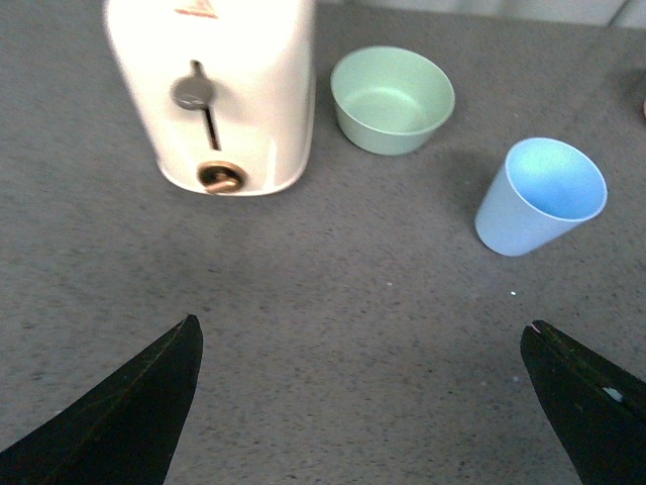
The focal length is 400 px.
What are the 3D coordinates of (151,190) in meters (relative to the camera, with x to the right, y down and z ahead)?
(-0.155, -0.052, 0.364)

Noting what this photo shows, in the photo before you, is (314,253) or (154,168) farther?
(154,168)

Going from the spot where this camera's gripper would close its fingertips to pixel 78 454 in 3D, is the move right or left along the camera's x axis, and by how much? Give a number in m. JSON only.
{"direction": "left", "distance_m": 0.045}

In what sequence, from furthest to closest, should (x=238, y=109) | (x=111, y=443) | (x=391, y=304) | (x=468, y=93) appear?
(x=468, y=93) → (x=391, y=304) → (x=238, y=109) → (x=111, y=443)

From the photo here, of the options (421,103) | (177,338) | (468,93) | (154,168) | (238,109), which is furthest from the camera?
(468,93)

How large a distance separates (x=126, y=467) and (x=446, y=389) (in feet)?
0.888

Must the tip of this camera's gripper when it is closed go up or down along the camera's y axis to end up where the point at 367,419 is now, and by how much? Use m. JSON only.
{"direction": "down", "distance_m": 0.101}

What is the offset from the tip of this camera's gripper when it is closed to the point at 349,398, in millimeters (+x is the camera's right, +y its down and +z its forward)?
(11, 88, 190)

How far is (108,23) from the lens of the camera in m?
0.240

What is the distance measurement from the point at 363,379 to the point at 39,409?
0.226 metres

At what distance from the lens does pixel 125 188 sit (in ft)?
1.192

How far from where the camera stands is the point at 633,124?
45.5cm

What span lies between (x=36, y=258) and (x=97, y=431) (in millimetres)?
330

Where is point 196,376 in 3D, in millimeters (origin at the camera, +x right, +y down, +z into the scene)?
(-31, 31, 99)

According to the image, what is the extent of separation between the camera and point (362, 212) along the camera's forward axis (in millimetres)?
370

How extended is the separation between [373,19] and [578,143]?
0.292 m

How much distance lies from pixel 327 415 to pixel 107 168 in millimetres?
295

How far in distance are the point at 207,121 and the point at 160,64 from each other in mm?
44

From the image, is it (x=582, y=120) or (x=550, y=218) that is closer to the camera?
(x=550, y=218)

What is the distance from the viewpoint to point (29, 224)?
0.340 metres

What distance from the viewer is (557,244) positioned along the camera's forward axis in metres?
0.369

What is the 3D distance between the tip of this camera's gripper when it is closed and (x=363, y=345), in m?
0.217

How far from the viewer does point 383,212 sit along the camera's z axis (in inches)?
14.62

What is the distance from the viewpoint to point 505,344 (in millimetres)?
320

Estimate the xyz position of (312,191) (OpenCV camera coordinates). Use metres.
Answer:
(-0.009, -0.053, 0.377)

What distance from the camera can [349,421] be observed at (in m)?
0.284

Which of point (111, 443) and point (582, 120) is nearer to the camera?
point (111, 443)
